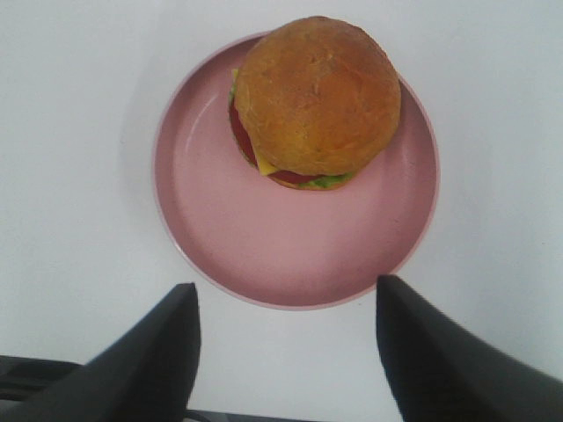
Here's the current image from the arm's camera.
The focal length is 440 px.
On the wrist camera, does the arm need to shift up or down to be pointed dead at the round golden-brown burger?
up
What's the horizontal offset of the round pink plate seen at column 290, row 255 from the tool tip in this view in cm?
right by 1.1
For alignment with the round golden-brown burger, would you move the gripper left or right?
right
